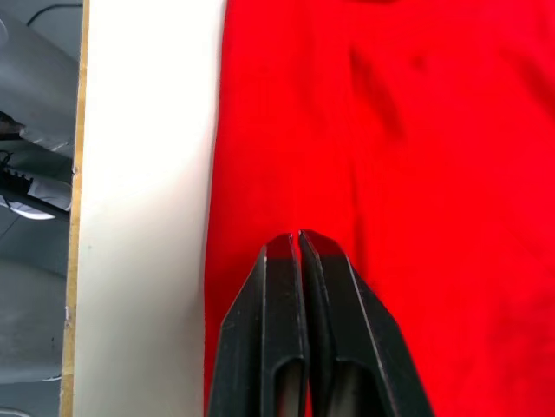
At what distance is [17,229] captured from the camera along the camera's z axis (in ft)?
2.363

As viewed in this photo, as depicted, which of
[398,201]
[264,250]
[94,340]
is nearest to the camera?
[264,250]

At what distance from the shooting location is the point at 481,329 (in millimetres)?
117

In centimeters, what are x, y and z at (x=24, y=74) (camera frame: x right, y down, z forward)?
(-24.4, -12.7, 32.2)

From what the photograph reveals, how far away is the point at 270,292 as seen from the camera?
0.217 ft

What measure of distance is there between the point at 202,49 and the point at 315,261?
0.125 meters

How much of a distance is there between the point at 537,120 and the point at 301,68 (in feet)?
0.396

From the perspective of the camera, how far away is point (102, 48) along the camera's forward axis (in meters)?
0.145

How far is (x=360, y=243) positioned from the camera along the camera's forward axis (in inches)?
4.88

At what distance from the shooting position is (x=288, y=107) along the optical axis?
0.470 feet

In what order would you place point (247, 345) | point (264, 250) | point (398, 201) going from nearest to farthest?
point (247, 345), point (264, 250), point (398, 201)

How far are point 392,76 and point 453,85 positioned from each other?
33mm

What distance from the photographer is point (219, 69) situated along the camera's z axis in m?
0.151

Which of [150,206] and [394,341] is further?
[150,206]

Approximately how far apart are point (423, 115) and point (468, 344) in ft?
0.309

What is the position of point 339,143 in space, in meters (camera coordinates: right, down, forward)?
(0.025, -0.025, 0.138)

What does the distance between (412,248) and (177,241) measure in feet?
0.288

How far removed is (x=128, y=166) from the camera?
0.432 ft

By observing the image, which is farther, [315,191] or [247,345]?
[315,191]

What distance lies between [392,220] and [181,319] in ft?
0.281

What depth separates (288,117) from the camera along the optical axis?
141mm

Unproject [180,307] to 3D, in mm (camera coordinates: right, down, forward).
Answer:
(-33, 35, 117)

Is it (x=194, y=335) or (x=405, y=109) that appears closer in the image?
(x=194, y=335)
